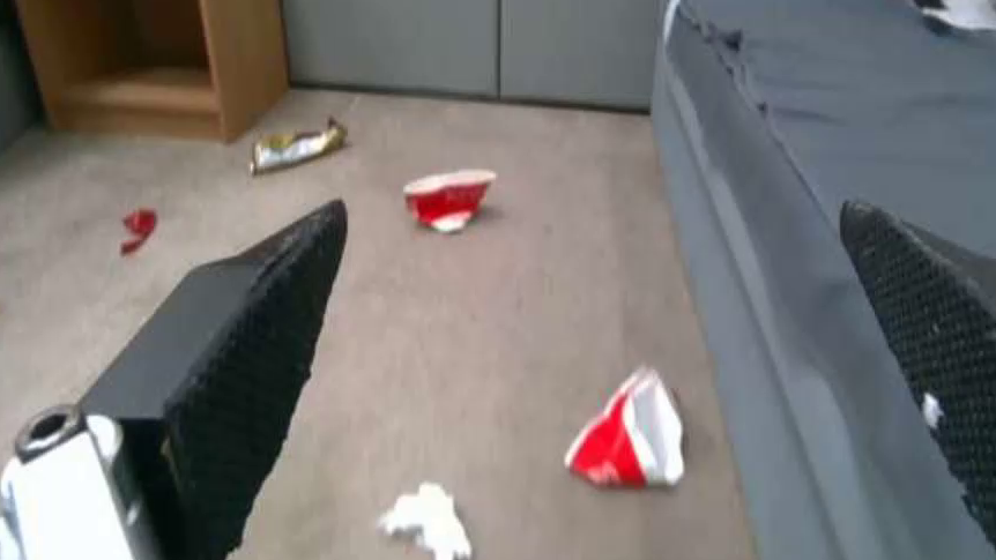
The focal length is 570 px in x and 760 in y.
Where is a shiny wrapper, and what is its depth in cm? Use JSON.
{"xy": [296, 144], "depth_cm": 118.8}
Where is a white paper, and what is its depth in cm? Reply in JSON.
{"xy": [429, 522], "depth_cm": 56.0}
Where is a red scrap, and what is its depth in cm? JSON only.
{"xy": [138, 229], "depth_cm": 95.8}
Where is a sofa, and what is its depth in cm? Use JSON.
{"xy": [796, 179], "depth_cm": 48.2}
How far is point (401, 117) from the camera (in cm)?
138.1
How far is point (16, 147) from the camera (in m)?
1.162
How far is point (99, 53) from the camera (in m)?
1.316
